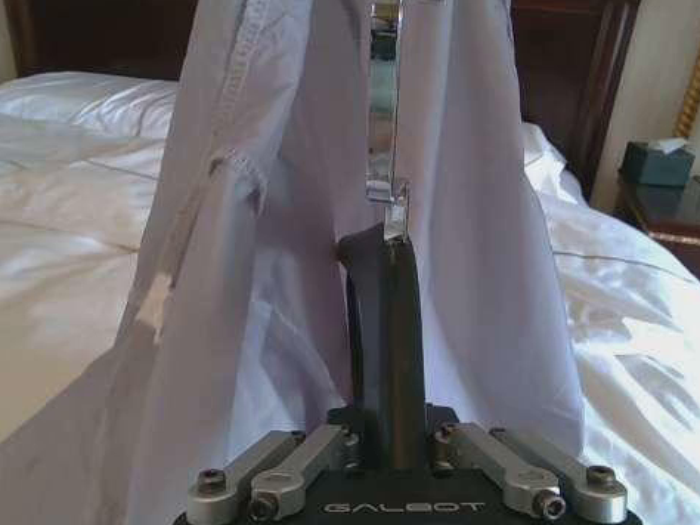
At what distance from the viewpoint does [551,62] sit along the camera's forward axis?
1606 mm

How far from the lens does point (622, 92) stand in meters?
1.61

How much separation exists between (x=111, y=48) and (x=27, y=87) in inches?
13.26

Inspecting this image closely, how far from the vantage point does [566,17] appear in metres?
1.55

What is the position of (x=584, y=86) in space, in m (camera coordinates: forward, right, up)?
(1.609, 0.644, 0.483)

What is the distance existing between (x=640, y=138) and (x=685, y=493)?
136.1 centimetres

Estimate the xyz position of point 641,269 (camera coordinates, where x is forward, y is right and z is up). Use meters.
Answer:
(0.822, 0.415, -0.011)

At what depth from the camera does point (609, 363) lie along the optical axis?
685 mm

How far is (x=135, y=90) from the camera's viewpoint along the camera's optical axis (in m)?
1.71

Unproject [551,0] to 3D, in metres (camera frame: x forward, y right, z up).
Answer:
(1.546, 0.530, 0.688)

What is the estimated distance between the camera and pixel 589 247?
2.911 ft

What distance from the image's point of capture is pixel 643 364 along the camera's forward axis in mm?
680

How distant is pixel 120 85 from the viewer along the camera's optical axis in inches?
69.57

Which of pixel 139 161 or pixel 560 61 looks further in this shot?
pixel 560 61

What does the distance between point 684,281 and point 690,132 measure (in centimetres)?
100.2

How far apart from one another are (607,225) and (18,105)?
1.52 m

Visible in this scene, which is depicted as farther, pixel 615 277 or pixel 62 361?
pixel 615 277

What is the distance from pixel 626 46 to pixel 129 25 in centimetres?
147.2

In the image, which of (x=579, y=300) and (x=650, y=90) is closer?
(x=579, y=300)

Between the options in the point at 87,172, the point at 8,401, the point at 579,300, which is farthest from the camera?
the point at 87,172

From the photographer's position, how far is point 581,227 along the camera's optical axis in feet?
3.12

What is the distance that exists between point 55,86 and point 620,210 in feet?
5.32

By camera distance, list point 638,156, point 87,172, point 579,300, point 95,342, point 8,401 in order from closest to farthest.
1. point 8,401
2. point 95,342
3. point 579,300
4. point 87,172
5. point 638,156
